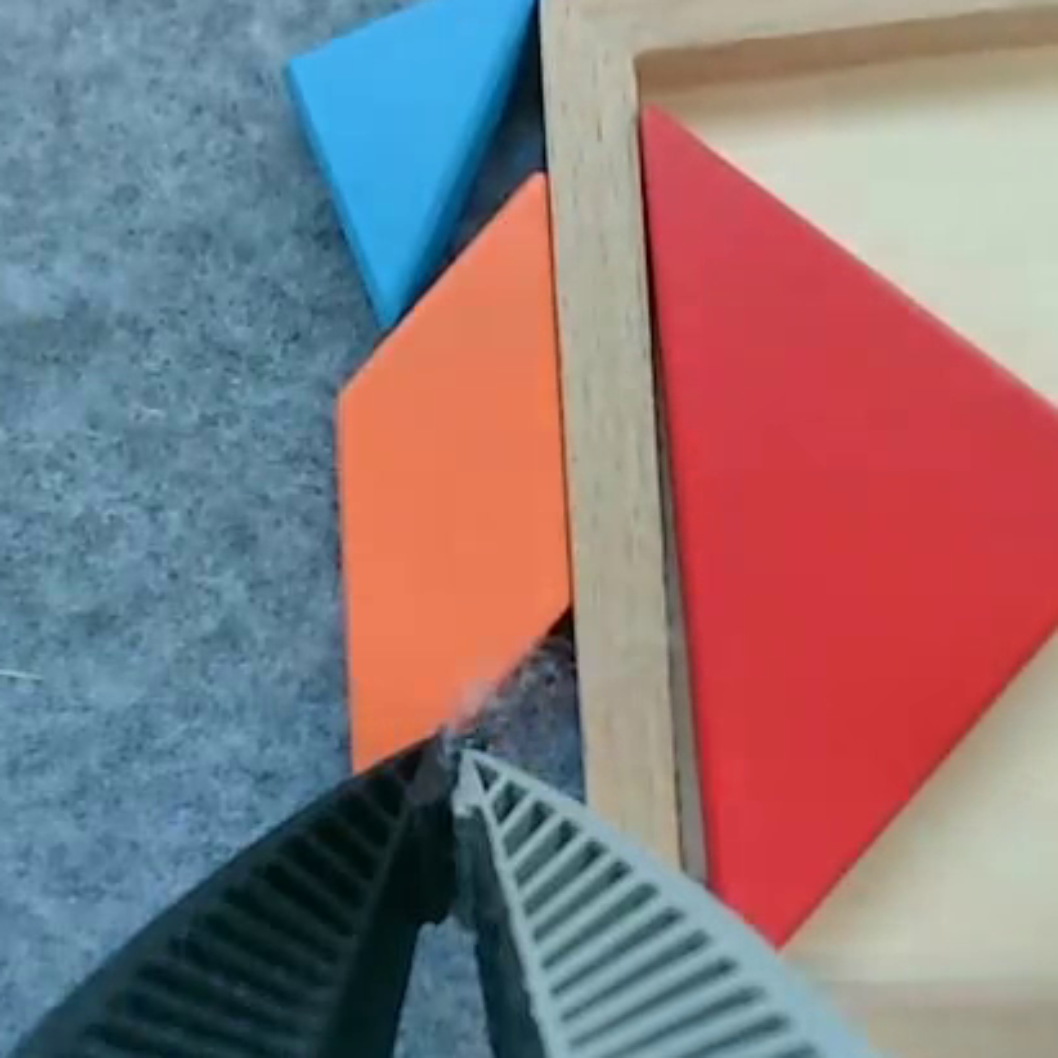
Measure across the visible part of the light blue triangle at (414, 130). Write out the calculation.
Actual span ≈ 2.4 cm
Edges: (286, 81), (488, 159)
Span in the image = √((488 - 286)² + (159 - 81)²) = 217 px
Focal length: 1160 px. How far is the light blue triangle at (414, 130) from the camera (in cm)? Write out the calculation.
Depth = focal length · actual span / span in the image = 1160 · 2.4 / 217 = 12.8 cm
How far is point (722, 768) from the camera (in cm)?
11.9
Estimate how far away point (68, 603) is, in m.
0.137
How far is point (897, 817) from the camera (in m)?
0.124
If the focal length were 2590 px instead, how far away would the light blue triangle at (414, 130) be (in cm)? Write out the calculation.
Depth = focal length · actual span / span in the image = 2590 · 2.4 / 217 = 28.6 cm
